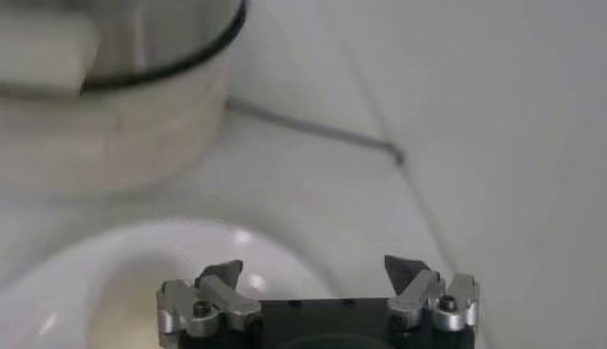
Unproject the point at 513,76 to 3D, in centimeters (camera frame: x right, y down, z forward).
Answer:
(20.0, -9.4, 35.9)

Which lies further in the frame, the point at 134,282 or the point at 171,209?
the point at 171,209

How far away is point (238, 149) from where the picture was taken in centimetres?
43.6

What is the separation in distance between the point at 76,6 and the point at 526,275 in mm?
415

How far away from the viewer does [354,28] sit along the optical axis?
2.172 ft

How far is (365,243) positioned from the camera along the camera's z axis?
1.355 ft

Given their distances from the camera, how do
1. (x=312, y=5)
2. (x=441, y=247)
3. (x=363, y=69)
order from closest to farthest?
(x=441, y=247)
(x=363, y=69)
(x=312, y=5)

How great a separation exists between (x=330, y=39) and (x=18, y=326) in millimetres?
543

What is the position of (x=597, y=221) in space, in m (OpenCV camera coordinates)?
(0.238, 0.038, 0.300)

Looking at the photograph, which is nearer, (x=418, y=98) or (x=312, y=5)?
(x=418, y=98)

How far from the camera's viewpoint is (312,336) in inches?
5.28

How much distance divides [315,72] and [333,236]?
10.43 inches

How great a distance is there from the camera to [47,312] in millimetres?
278

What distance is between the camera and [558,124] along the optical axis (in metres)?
0.323

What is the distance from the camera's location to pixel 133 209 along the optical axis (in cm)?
35.8

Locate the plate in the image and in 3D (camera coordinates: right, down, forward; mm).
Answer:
[73,277], at (-182, 82, 295)

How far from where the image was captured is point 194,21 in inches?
10.00

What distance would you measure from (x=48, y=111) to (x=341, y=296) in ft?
0.942
